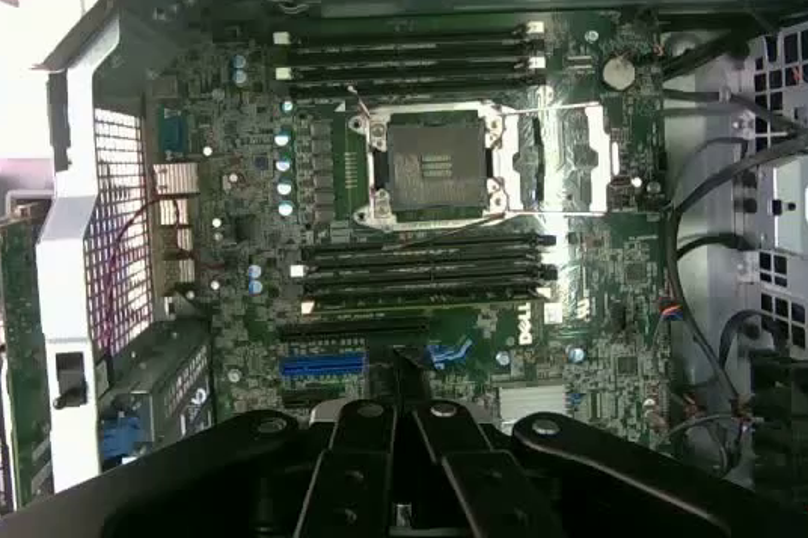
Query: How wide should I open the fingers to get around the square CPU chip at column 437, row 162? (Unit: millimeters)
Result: 58 millimeters
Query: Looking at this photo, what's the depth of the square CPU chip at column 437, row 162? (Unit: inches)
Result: 14.1 inches
